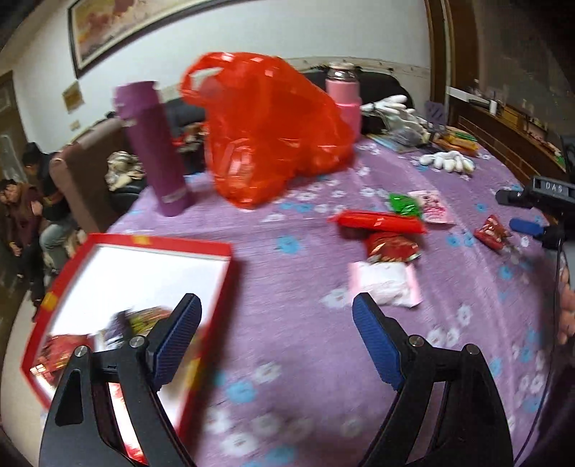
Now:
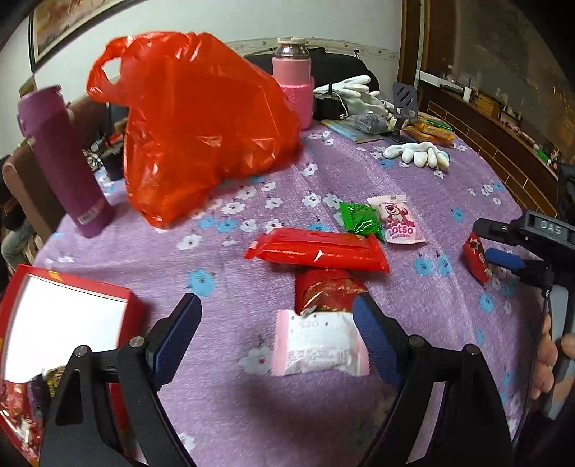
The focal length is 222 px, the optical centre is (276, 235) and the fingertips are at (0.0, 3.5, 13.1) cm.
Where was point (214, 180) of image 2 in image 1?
[292, 174]
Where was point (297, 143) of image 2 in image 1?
[350, 152]
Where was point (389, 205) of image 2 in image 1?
[425, 196]
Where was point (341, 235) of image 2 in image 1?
[392, 214]
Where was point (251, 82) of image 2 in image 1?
[317, 100]
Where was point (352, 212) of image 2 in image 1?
[398, 200]
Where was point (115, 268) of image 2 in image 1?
[210, 234]
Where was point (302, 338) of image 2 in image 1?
[370, 277]
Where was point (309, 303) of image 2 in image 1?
[375, 252]
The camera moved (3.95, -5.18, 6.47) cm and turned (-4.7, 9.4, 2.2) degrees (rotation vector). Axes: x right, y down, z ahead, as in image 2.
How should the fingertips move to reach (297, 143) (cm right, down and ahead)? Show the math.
Same point in image 1: (350, 152)
Lens distortion: too large to triangulate
Estimated depth ≈ 30.7 cm
Right of the camera ≈ 3.1 cm
Down from the camera ≈ -13.6 cm
From the fingertips = (right, down, depth) - fingertips = (3.1, -13.6, 30.7) - (0.0, 3.5, 13.1) = (3.1, -17.1, 17.6) cm
Between the fingers? no
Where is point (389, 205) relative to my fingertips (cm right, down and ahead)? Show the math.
Same point in image 1: (425, 196)
Lens distortion: too large to triangulate
Estimated depth ≈ 21.6 cm
Right of the camera ≈ 12.1 cm
Down from the camera ≈ -3.2 cm
From the fingertips = (right, down, depth) - fingertips = (12.1, -3.2, 21.6) - (0.0, 3.5, 13.1) = (12.1, -6.7, 8.5) cm
Between the fingers? no
